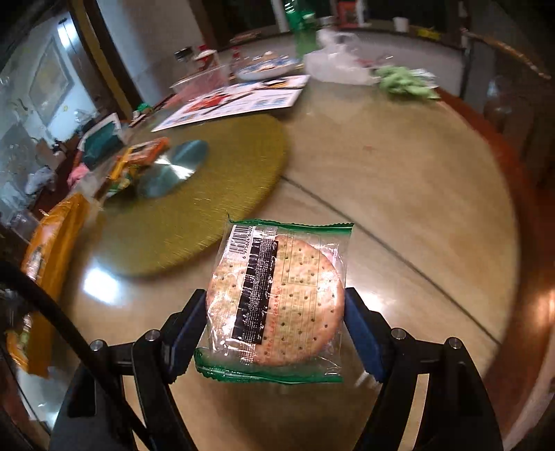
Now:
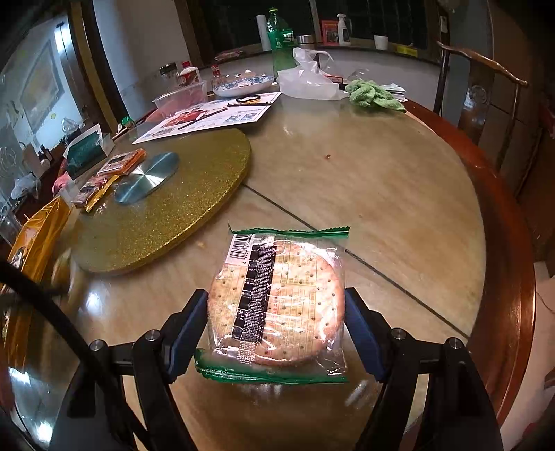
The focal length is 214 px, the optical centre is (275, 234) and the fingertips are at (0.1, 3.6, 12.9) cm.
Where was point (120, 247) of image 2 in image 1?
[148, 246]
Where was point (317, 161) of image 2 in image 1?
[357, 152]
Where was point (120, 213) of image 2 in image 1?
[146, 208]
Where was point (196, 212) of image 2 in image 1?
[231, 207]
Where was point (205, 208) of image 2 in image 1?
[242, 203]
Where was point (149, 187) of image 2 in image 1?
[177, 179]
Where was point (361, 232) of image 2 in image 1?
[407, 232]
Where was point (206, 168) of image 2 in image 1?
[239, 158]
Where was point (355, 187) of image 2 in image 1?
[398, 183]
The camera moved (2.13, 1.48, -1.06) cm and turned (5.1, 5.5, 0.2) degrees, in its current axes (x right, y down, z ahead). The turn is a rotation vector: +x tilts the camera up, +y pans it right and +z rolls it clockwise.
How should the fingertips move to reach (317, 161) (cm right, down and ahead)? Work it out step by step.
Match in image 1: (357, 152)
Lens distortion: too large to triangulate
Depth by eye ≈ 24.8 cm
Right of the camera ≈ 5.2 cm
Down from the camera ≈ -9.0 cm
Offset = (right, down, depth) - fingertips = (5.2, -9.0, 24.8) - (0.1, 3.6, 12.9) = (5.1, -12.6, 11.9) cm
Is that point where the fingertips would close? no
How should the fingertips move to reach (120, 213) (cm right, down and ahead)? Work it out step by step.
Match in image 1: (146, 208)
Lens distortion: large, but it mostly cancels out here
Without the rotation = (146, 208) rotated by (-5.1, -5.5, -0.2) degrees = (117, 227)
Disparity in y = 227 - 213 = 14 px
Pixels from centre = 227 - 234 = -7 px
Depth = (focal length × move down - pixels from centre × move ahead) / disparity = (214 × 1.48 - (-7) × (-1.06)) / 14 = (316.72 - 7.42) / 14 = 309.3 / 14 = 22.1 cm
Right of the camera ≈ -19.9 cm
Down from the camera ≈ -2.7 cm
Offset = (right, down, depth) - fingertips = (-19.9, -2.7, 22.1) - (0.1, 3.6, 12.9) = (-20.0, -6.3, 9.2) cm
Is that point where the fingertips would close? no
